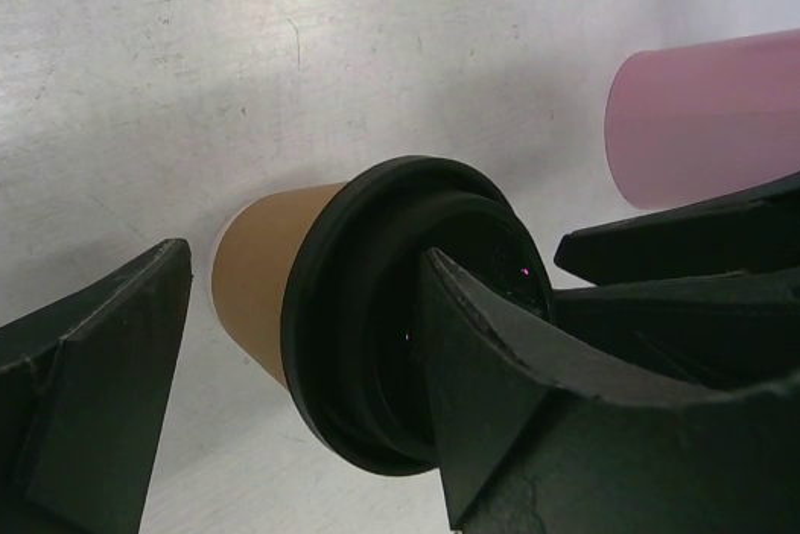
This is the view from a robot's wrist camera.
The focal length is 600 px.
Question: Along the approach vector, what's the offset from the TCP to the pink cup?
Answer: 15.5 cm

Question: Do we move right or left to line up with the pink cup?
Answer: Right

